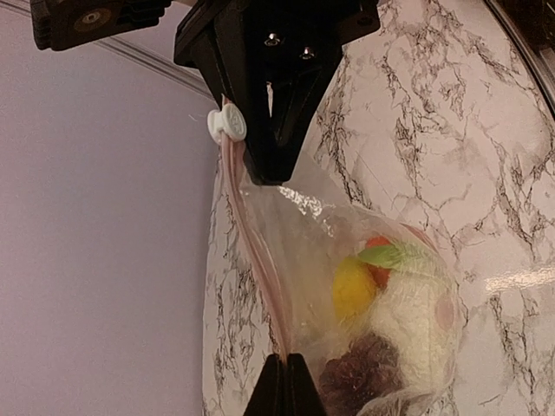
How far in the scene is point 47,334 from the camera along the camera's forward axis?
40.1cm

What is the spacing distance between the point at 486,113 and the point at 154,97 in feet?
2.400

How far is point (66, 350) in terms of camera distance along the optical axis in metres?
0.418

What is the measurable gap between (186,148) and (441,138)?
1.978ft

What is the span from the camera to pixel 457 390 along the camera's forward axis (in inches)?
10.02

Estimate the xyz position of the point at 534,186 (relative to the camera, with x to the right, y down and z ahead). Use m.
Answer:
(0.288, -0.031, 0.248)

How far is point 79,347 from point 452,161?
0.711 m

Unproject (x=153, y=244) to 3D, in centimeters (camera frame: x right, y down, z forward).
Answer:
(-28.9, 6.9, 61.1)

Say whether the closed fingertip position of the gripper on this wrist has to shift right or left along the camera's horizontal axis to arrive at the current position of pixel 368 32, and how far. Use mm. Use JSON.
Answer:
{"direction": "right", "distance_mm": 42}

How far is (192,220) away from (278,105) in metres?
0.599

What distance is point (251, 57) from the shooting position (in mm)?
102

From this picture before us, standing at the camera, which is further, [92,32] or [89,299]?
[89,299]

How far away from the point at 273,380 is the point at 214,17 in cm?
13.8

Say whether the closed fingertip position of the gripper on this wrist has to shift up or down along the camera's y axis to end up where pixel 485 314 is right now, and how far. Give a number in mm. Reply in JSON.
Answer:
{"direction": "down", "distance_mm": 59}

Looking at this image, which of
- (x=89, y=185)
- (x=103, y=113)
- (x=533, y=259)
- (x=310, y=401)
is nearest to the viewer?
(x=310, y=401)

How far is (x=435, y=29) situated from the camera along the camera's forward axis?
0.380m

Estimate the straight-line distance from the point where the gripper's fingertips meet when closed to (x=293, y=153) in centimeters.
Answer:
9.2

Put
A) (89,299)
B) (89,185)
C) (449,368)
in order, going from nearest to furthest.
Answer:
(449,368) → (89,299) → (89,185)

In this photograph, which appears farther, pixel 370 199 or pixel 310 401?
pixel 370 199

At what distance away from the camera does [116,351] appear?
49.2 centimetres

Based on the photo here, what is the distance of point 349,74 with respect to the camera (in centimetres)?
49.9

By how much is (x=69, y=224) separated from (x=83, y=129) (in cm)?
21.7

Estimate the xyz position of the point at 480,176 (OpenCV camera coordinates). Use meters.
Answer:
(0.242, -0.046, 0.300)

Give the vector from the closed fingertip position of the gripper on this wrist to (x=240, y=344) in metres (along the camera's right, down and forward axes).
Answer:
(-0.083, 0.201, 0.434)

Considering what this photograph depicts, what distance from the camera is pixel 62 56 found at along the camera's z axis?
500 mm

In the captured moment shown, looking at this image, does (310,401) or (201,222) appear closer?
(310,401)

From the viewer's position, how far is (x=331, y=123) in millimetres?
502
